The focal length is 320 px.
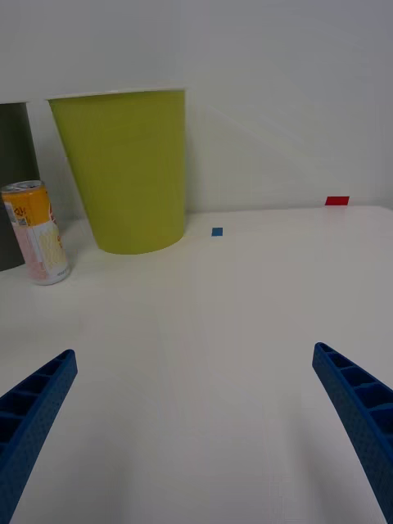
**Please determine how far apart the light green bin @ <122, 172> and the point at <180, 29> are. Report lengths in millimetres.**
roughly 276 mm

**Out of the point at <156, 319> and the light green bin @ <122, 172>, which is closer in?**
It's the point at <156, 319>.

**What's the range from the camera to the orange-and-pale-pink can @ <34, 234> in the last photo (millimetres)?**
Looks like 409 mm.

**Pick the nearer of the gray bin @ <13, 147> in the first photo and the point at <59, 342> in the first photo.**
Going with the point at <59, 342> in the first photo.

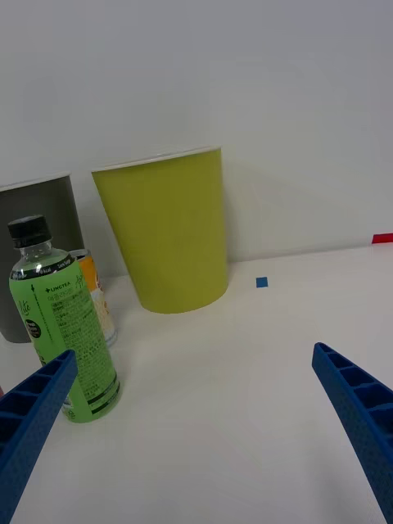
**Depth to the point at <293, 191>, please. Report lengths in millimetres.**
The camera is 591 mm from the point at <293, 191>.

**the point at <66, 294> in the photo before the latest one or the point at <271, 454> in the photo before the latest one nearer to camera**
The point at <271, 454> in the photo before the latest one, by the look of it.

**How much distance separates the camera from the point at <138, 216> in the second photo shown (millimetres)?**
Looks like 431 mm.

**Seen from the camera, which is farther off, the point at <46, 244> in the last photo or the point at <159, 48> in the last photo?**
It would be the point at <159, 48> in the last photo.

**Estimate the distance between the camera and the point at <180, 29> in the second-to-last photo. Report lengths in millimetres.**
The depth is 515 mm.

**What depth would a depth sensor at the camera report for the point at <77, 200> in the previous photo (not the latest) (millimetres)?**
671 mm.

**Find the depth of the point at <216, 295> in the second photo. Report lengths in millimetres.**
Roughly 515 mm.

